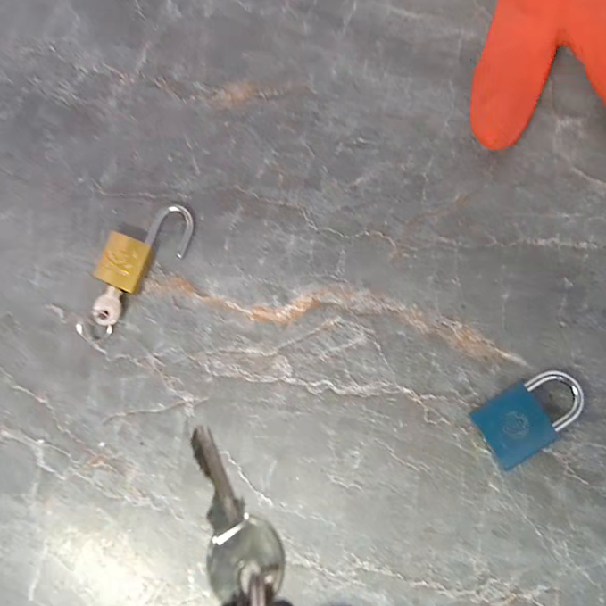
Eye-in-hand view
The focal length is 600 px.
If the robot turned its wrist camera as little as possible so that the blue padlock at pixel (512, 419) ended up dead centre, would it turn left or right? right
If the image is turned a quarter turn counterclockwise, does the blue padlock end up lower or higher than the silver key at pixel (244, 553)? higher
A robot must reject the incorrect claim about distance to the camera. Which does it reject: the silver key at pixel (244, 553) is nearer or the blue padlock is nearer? the blue padlock is nearer
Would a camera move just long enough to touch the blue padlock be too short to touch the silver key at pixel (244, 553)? no
